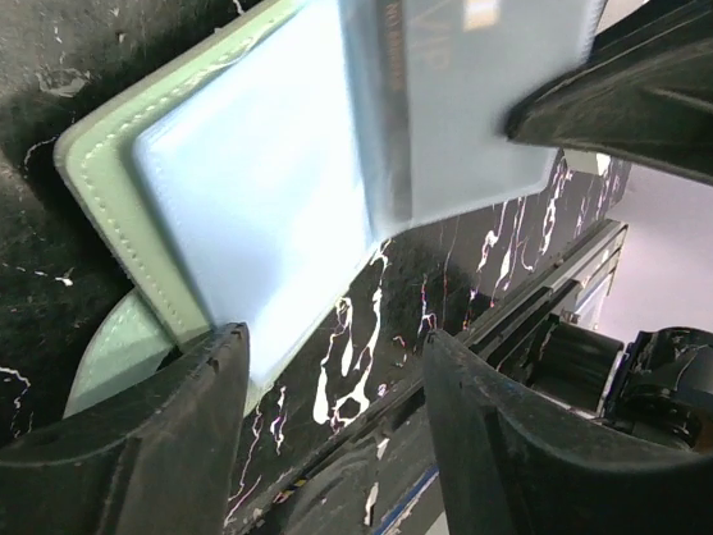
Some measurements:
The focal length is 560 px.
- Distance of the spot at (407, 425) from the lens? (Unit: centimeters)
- The spot at (407, 425) lies at roughly 29.9 cm from the camera.
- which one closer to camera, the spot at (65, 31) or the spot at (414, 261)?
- When the spot at (65, 31) and the spot at (414, 261) are compared by distance to the camera, the closer is the spot at (65, 31).
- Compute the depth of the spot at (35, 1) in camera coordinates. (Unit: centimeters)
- The spot at (35, 1) appears at a camera distance of 9.0 cm.
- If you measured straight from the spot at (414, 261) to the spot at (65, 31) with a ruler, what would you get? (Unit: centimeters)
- The vector from the spot at (414, 261) to the spot at (65, 31) has a length of 16.4 cm.
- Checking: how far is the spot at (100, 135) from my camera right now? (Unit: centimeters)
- In camera coordinates, the spot at (100, 135) has a depth of 9.8 cm.
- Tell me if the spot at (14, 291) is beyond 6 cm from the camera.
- yes
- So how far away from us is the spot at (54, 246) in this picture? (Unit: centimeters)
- The camera is separated from the spot at (54, 246) by 10.5 cm.
